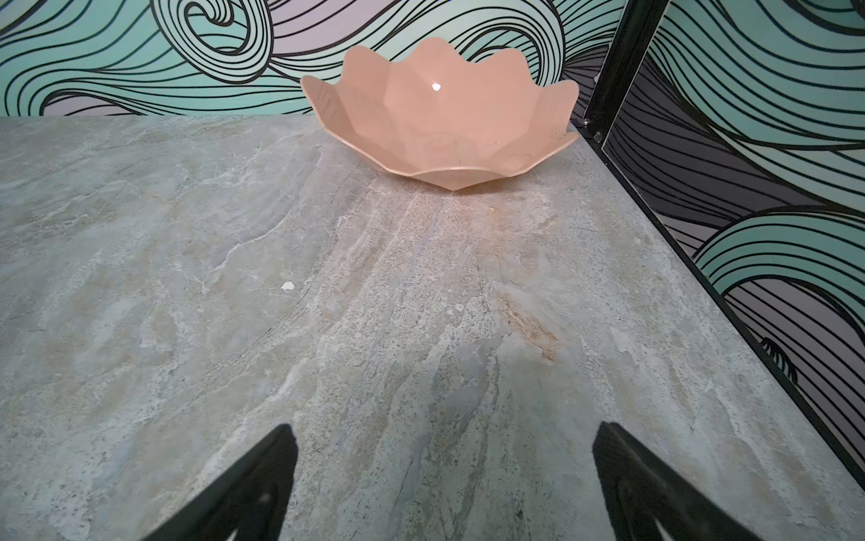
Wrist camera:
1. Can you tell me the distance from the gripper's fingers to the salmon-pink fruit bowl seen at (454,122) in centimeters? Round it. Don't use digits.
thirty-five centimetres
